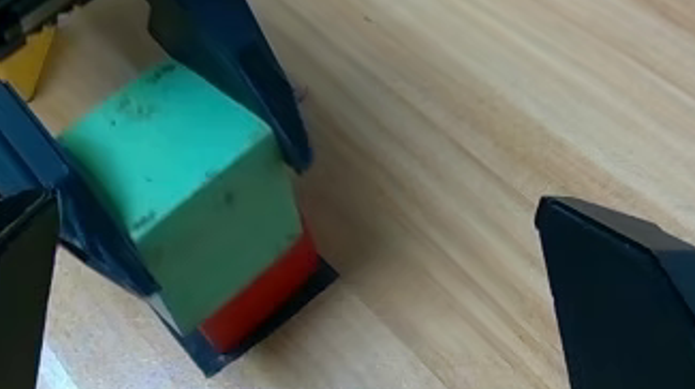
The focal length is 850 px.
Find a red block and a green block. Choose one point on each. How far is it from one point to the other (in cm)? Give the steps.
Red block: at (270, 289), depth: about 24.0 cm
Green block: at (184, 165), depth: about 18.8 cm
Gap in the image plane: about 4.1 cm
Depth gap = 24.0 - 18.8 = 5.2 cm
Distance = sqrt(gap in the image plane^2 + depth gap^2) = sqrt(4.1^2 + 5.2^2) = 6.6 cm
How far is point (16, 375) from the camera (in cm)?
10.6
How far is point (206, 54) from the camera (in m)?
0.197
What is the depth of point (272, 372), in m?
0.241
